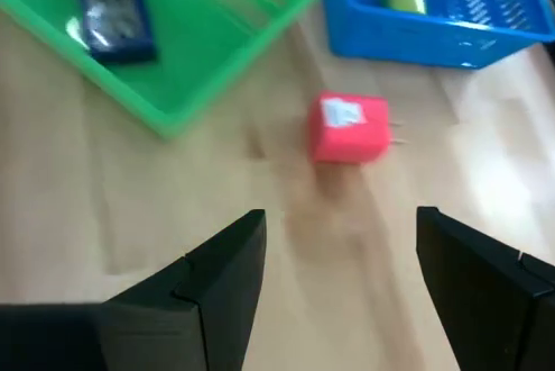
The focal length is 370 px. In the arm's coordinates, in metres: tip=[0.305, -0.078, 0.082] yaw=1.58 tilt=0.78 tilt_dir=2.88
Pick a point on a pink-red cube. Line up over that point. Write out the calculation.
Pink-red cube: pixel (350, 126)
Where the gripper would land: (286, 265)
Error right in the picture ~ 0.026 m
Error up in the picture ~ 0.071 m
Picture right, in the arm's axes = (cos(yaw), sin(yaw)) = (cos(1.58), sin(1.58)) = (-0.009, 1.000)
Picture up, in the arm's axes = (-sin(yaw), cos(yaw)) = (-1.000, -0.009)
Move = error right * picture right + error up * picture up = 0.026 * (-0.009, 1.000) + 0.071 * (-1.000, -0.009) = (-0.071, 0.025) m
Goal = tip + move = (0.305, -0.078) + (-0.071, 0.025) = (0.234, -0.053) m
Distance to move = sqrt((-0.071)**2 + 0.025**2) = 0.075 m
Already lined up (within 0.02 m)? 0.075 >= 0.02, so no
